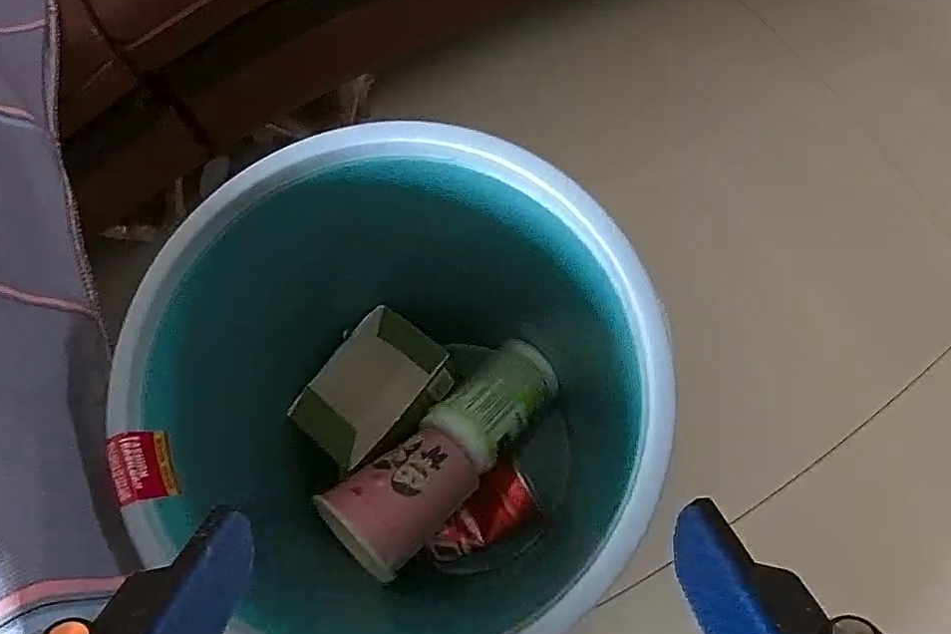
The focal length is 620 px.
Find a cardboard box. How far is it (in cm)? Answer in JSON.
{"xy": [372, 386], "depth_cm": 37.7}
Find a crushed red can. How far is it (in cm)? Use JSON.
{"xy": [488, 504], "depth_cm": 38.8}
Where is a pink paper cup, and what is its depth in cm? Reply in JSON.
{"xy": [397, 493], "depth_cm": 34.0}
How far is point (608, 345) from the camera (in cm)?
26.3
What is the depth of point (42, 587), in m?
0.166
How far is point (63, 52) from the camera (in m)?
0.389
